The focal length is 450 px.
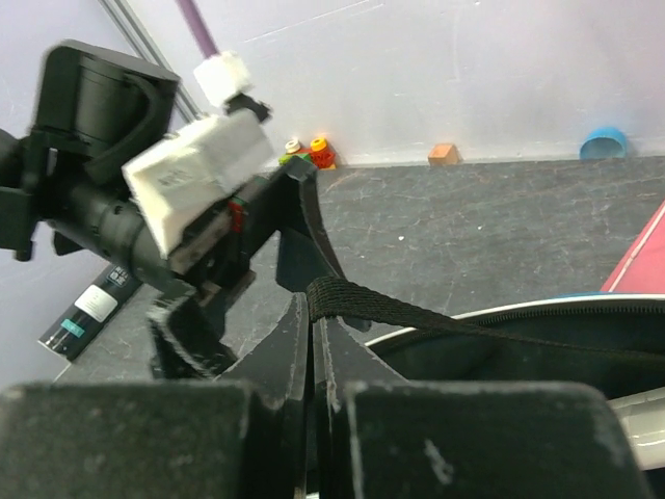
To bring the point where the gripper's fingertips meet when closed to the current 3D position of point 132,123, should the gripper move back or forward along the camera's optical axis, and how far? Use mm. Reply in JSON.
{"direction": "forward", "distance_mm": 92}

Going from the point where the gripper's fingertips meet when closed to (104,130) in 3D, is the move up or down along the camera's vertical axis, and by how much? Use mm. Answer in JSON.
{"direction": "up", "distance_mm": 81}

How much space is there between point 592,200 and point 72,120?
49.3 centimetres

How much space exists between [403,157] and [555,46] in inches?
10.34

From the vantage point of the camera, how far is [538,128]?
578mm

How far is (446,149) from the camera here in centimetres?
66.0

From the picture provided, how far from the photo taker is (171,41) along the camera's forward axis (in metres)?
0.793

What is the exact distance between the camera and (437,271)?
20.19 inches

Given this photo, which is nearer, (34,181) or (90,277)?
(34,181)

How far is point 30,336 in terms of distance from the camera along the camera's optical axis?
28.90 inches

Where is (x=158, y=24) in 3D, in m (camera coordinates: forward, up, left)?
(0.779, 0.398, 0.308)

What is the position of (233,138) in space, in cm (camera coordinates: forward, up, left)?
(18.5, 4.6, 4.1)

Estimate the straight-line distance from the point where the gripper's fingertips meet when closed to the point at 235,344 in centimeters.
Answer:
45.3

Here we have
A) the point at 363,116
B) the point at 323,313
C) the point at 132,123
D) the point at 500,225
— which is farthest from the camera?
the point at 363,116

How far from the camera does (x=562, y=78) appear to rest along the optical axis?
520mm

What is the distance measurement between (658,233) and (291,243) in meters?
0.336

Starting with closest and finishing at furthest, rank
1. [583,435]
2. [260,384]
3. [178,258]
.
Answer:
1. [583,435]
2. [260,384]
3. [178,258]

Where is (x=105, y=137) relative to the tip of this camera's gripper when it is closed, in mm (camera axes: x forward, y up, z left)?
(90, 78, 117)

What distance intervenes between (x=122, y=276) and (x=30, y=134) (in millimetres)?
571

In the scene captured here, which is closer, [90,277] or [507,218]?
[507,218]

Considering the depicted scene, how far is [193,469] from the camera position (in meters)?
0.030

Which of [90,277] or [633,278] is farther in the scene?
[90,277]

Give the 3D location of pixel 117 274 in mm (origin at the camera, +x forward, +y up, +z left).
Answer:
(757, -44, 369)

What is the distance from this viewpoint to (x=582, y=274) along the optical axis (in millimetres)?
432

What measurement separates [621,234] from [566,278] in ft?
0.236

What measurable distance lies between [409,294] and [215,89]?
35.8cm

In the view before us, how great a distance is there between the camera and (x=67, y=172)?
254 mm
